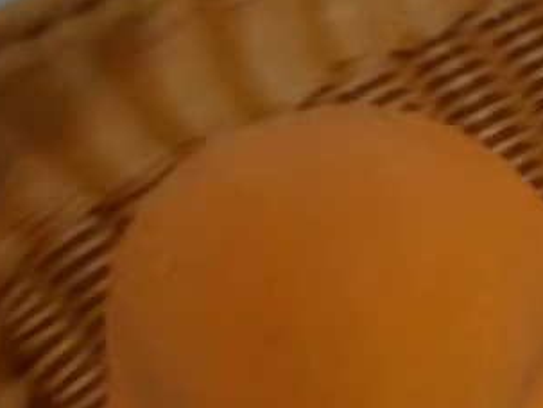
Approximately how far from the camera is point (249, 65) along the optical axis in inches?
10.37

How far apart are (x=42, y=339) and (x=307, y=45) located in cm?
10.0

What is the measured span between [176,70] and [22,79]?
41 mm

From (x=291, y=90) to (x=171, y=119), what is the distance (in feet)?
0.120

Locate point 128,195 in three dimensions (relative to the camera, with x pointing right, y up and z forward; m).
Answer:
(-0.037, 0.002, 0.280)

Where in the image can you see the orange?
(346, 378)

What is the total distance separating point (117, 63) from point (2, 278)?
0.235 ft

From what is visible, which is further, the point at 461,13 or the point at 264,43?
the point at 461,13

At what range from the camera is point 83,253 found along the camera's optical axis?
27.8 cm

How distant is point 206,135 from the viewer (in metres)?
0.282

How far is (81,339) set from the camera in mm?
278

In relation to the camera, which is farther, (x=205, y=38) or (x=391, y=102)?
(x=391, y=102)

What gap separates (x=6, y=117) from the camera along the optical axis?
227 mm

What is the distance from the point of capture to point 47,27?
0.697ft

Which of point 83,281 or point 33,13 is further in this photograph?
point 83,281

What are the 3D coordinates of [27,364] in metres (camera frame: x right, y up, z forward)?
(-0.062, -0.041, 0.277)

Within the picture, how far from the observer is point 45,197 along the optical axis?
264 mm

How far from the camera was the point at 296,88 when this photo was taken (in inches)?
11.30
